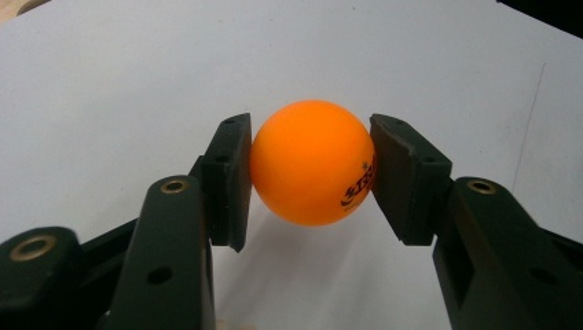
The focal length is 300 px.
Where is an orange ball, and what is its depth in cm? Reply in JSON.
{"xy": [312, 147], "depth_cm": 8.0}
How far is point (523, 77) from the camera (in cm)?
22.6
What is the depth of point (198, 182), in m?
0.079
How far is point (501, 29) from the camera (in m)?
0.254
